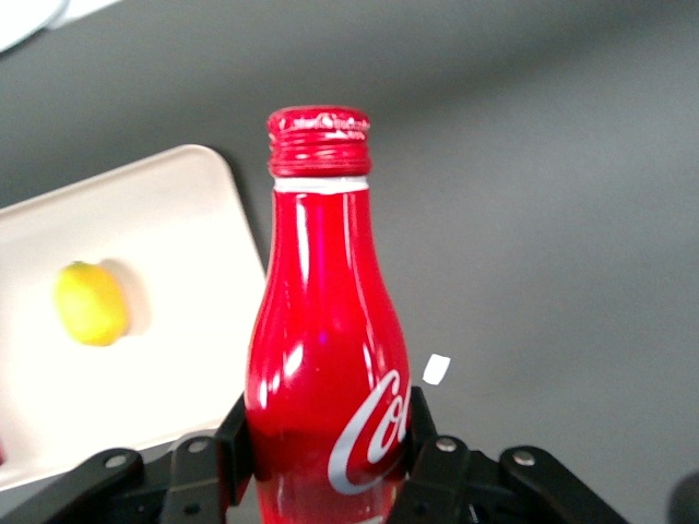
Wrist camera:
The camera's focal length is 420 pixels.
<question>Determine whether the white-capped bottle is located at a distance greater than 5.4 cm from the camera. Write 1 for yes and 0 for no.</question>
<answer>Not in the image</answer>
